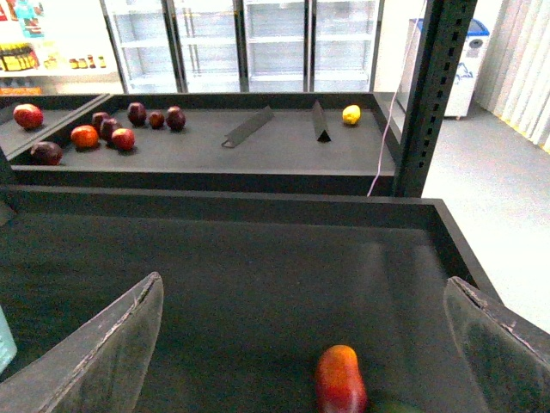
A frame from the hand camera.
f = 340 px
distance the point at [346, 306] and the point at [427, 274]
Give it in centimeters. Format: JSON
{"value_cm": 18.7}
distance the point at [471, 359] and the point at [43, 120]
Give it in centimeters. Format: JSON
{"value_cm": 180.4}
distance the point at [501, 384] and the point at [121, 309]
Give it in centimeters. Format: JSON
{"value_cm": 9.0}
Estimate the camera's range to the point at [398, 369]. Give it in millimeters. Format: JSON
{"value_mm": 499}
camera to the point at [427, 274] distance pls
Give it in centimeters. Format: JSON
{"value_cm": 67.1}
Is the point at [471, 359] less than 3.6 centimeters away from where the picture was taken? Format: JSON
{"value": false}
